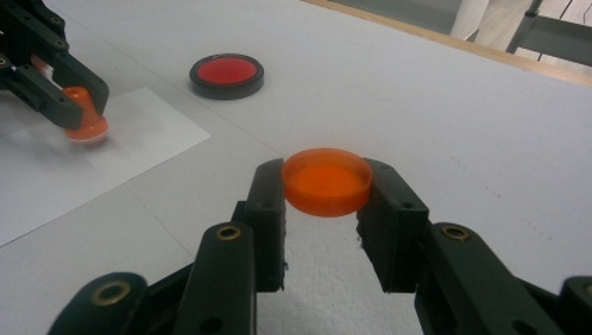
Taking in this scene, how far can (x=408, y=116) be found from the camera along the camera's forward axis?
26.2 cm

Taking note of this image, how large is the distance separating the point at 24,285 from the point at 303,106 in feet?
0.701

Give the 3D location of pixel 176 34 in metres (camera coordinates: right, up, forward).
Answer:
(-0.146, 0.163, 0.370)

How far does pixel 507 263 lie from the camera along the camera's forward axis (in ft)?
0.535

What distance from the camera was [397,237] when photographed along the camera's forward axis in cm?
7.3

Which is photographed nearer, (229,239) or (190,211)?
(229,239)

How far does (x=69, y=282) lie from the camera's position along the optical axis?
0.147m

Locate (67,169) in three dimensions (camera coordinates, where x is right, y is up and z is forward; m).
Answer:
(-0.152, -0.002, 0.201)

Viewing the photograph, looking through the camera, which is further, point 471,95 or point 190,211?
point 471,95

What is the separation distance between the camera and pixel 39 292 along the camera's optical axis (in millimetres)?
143

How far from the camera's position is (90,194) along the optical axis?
0.186m

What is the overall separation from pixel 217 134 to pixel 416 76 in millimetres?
216

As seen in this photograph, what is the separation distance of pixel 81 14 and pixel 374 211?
49.0 centimetres

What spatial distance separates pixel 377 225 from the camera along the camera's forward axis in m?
0.082

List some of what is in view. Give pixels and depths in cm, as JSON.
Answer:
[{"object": "tabletop", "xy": [454, 97], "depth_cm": 28.9}]

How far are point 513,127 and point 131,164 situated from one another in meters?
0.303

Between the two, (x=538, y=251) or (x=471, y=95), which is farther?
(x=471, y=95)

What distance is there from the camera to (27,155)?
8.20 inches
